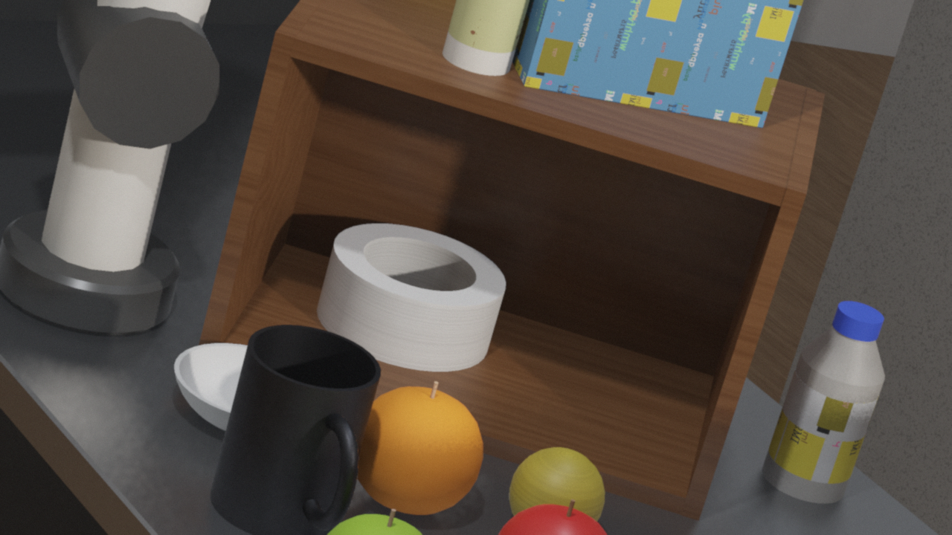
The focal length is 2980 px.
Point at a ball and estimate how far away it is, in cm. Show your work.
Pixel: (558, 482)
Opposite edges: (511, 480), (603, 485)
Span in pixels = √((603 - 511)² + (485 - 480)²) = 92 px
Physical span ≈ 5.4 cm
Depth = focal length · physical span / span in pixels = 2980 · 5.4 / 92 = 174.9 cm
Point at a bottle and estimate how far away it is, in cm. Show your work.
Pixel: (828, 408)
Opposite edges: (797, 498), (863, 304)
Span in pixels = √((863 - 797)² + (498 - 304)²) = 205 px
Physical span ≈ 13.2 cm
Depth = focal length · physical span / span in pixels = 2980 · 13.2 / 205 = 191.9 cm
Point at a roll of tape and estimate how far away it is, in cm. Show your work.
Pixel: (411, 296)
Opposite edges: (326, 275), (496, 320)
Span in pixels = √((496 - 326)² + (320 - 275)²) = 176 px
Physical span ≈ 11.3 cm
Depth = focal length · physical span / span in pixels = 2980 · 11.3 / 176 = 191.3 cm
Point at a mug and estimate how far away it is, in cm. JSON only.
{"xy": [294, 432], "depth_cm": 166.4}
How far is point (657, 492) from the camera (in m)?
1.847
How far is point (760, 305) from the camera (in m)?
1.790
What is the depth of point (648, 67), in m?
1.812
